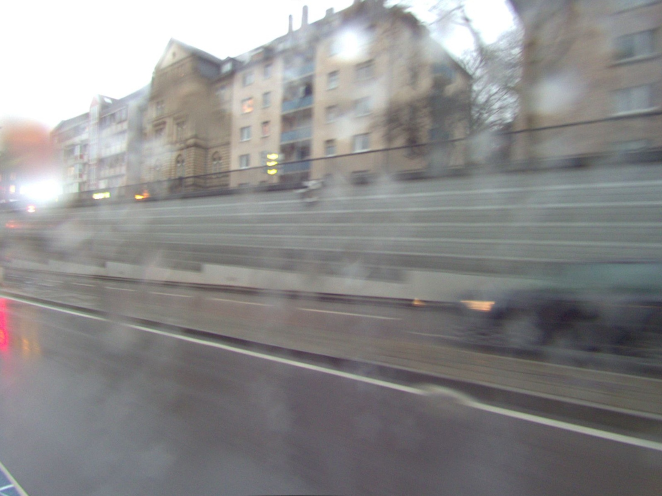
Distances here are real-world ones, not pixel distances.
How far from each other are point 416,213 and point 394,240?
1.25 meters

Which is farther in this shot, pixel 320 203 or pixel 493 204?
pixel 320 203

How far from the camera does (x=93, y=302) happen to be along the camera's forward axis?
37.0 ft

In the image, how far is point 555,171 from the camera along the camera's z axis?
12030mm

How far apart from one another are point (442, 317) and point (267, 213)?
914 cm

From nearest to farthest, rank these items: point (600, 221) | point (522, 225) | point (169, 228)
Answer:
point (600, 221) < point (522, 225) < point (169, 228)

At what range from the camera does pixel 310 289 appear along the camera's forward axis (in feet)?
56.7

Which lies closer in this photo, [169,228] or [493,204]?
[493,204]

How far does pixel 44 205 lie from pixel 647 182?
283ft

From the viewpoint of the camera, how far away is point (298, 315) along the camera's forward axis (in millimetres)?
17587

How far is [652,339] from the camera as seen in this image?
543cm

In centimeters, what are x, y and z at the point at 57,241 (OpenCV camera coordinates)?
(-2445, -60, 3516)

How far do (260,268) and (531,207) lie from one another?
11544mm

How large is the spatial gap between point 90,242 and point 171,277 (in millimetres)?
12019

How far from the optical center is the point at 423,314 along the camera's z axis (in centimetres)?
1421

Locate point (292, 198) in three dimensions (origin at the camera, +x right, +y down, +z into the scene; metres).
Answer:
(-1.71, -2.12, 18.06)

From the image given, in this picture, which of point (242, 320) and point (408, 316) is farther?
point (242, 320)

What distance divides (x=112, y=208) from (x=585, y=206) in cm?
2841

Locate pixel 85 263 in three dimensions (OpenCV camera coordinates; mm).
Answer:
(-19391, 1222, 31285)

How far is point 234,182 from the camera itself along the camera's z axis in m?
43.1

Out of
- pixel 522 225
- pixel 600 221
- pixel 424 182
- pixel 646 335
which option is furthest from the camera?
pixel 424 182

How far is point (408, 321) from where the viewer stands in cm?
1448

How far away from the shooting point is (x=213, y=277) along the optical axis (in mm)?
21300
